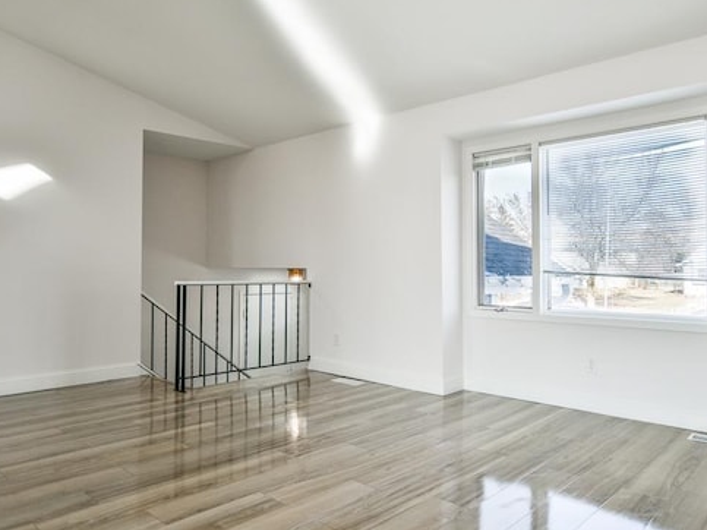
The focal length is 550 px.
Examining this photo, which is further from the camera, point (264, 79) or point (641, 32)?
point (264, 79)

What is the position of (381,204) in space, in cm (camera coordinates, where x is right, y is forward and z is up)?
(27, 520, 58)

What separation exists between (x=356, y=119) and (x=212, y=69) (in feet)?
4.53

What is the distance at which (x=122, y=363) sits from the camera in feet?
18.1

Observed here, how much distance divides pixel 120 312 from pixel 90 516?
3.31 m

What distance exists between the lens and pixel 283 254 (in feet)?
20.5

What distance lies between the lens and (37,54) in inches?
199

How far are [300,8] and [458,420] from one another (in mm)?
3092

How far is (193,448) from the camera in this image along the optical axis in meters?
3.37

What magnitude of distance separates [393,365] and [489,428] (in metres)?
1.51

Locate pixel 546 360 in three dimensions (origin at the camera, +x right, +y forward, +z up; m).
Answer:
(1.57, 4.36, -0.78)

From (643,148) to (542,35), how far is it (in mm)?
1167

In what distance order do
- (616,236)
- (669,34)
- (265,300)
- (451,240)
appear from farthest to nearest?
(265,300) > (451,240) > (616,236) > (669,34)

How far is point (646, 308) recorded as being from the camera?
394cm

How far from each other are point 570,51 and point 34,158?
4.57 metres

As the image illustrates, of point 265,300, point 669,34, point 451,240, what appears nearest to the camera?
point 669,34

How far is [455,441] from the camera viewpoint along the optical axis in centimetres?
345

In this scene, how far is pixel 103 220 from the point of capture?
17.8ft

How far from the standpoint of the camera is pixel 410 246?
195 inches

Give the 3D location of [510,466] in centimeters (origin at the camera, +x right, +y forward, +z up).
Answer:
(87, 300, -112)

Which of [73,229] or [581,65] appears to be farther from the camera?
[73,229]

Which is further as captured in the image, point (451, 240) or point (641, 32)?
point (451, 240)

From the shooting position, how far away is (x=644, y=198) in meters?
3.92
